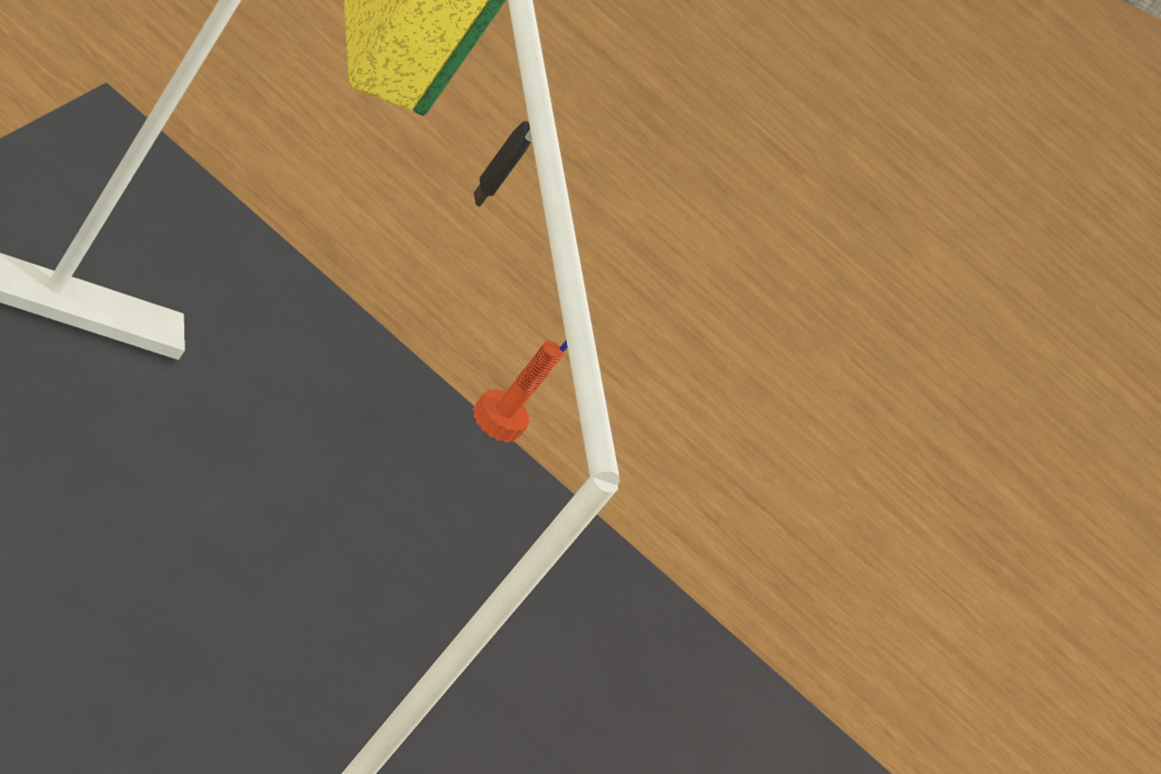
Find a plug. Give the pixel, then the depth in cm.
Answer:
(502,163), 96.8 cm

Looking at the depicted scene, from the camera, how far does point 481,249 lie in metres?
2.905

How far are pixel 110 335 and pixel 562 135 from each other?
5.679 feet

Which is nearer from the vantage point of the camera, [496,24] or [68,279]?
[68,279]

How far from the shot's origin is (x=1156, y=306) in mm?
3718

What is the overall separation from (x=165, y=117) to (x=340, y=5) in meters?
1.738

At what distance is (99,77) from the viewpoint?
2738mm

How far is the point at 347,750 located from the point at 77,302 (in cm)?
30.3

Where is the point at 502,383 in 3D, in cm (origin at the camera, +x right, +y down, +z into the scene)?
(-8.2, -0.3, 276.1)

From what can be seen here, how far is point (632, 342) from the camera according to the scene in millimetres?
2944

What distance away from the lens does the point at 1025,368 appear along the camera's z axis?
339.2 cm

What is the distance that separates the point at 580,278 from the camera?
35.13 inches

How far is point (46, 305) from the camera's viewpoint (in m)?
1.446

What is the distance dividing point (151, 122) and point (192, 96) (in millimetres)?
1450

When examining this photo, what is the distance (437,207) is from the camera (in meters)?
2.915

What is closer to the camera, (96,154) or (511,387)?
(511,387)

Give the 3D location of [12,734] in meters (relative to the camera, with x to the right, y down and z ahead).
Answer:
(-0.272, 0.166, 1.246)

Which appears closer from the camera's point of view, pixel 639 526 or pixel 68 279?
pixel 68 279
